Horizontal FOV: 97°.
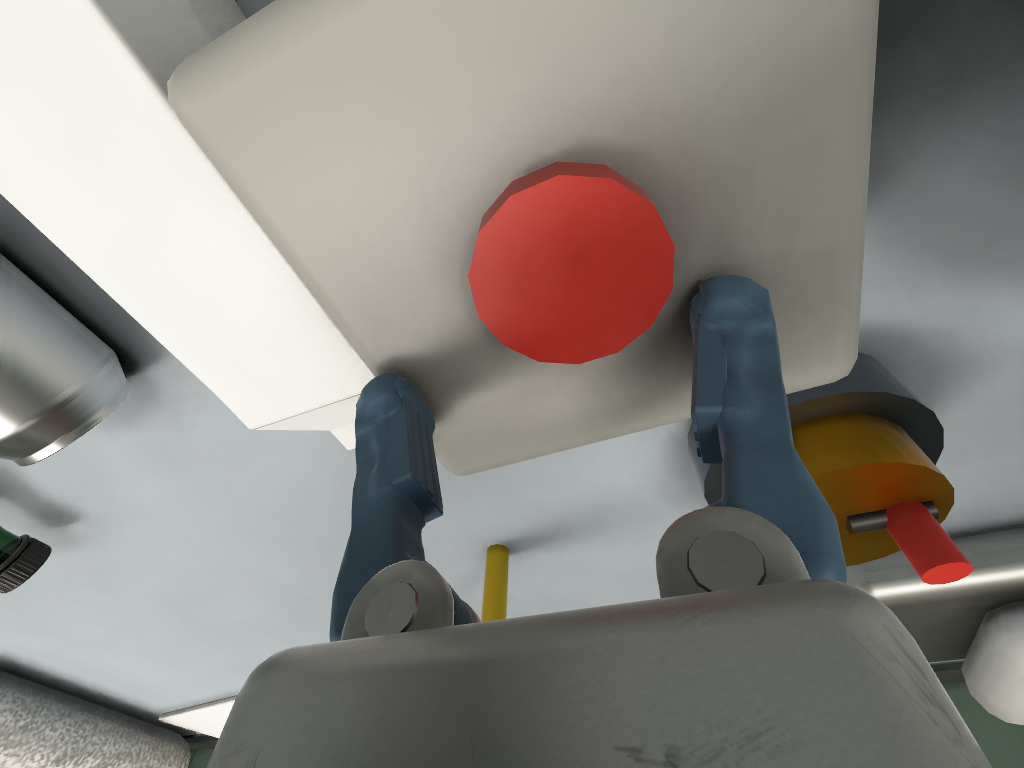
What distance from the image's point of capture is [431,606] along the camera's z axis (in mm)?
70

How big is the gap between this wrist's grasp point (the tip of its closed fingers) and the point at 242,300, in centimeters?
9.0

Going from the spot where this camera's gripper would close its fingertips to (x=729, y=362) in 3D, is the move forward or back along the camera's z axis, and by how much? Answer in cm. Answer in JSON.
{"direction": "back", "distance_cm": 3.5}

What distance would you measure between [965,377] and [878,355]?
47 mm

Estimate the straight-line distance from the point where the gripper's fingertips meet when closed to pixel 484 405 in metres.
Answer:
0.025

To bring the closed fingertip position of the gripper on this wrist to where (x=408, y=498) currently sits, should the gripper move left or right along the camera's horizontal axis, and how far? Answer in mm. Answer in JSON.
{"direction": "left", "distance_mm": 32}

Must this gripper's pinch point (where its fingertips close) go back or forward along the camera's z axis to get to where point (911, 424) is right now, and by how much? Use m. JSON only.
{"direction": "forward", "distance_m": 0.067}

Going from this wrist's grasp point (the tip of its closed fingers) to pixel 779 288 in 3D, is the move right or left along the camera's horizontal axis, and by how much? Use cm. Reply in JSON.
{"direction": "right", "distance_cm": 5.4}

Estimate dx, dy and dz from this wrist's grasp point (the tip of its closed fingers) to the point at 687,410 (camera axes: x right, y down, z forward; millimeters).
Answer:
(42, 14, 10)

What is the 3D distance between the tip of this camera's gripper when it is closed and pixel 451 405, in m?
0.033

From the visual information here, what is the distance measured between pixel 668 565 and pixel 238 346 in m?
0.139

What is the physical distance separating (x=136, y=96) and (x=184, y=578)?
386mm

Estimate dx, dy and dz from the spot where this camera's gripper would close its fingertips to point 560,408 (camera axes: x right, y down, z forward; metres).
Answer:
(0.005, 0.014, 0.011)

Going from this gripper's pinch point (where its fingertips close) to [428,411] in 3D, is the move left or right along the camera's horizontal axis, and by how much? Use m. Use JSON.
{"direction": "left", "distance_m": 0.033}

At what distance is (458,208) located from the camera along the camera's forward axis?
0.322ft

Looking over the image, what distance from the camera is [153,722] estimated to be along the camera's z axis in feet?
2.055

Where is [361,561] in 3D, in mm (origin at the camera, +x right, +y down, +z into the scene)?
(-28, 33, 84)

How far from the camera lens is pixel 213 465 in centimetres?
27.3

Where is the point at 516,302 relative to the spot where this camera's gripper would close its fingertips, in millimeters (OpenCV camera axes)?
(-9, -12, -21)

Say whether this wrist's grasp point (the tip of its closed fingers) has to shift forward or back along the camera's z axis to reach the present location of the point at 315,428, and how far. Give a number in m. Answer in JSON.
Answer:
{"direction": "forward", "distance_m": 0.071}
